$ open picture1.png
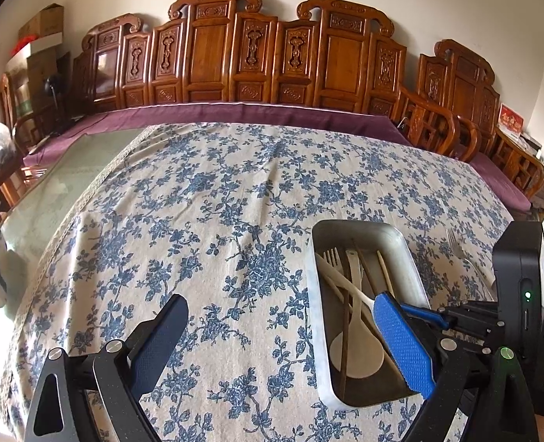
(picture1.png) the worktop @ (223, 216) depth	355mm.
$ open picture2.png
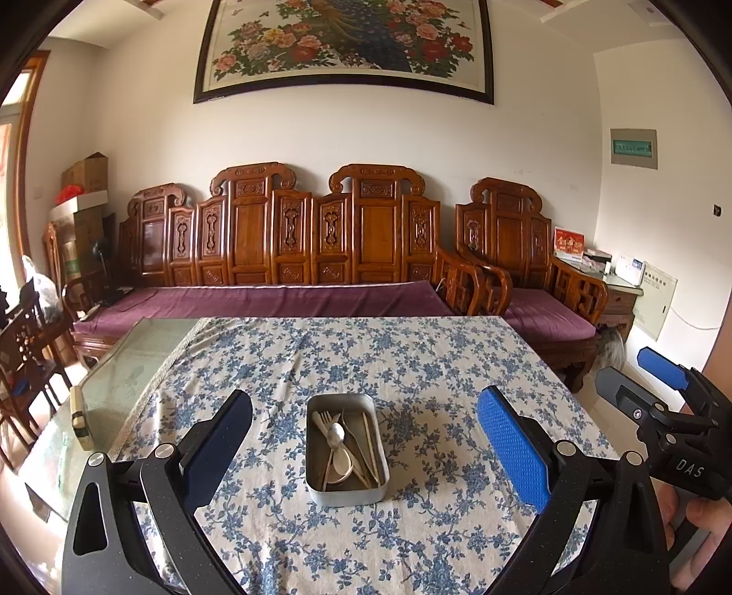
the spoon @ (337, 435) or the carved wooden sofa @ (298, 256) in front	The spoon.
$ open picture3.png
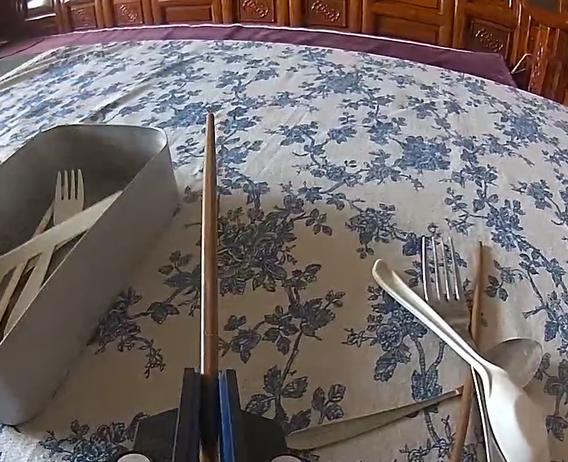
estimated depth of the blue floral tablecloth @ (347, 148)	362mm.
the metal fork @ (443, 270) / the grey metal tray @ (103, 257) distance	202mm.
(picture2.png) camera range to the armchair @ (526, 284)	1563mm.
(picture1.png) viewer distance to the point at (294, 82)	1079mm.
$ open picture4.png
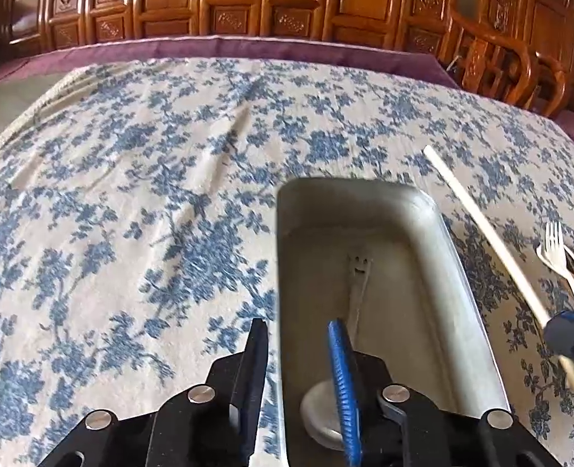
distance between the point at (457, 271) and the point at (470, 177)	222mm.
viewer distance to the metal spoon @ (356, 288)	247mm.
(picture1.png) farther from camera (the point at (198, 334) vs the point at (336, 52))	The point at (336, 52).
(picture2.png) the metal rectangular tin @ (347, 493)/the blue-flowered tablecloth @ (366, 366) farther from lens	The blue-flowered tablecloth.
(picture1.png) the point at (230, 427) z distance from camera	157mm.
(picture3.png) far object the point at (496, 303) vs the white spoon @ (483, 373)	The point at (496, 303).
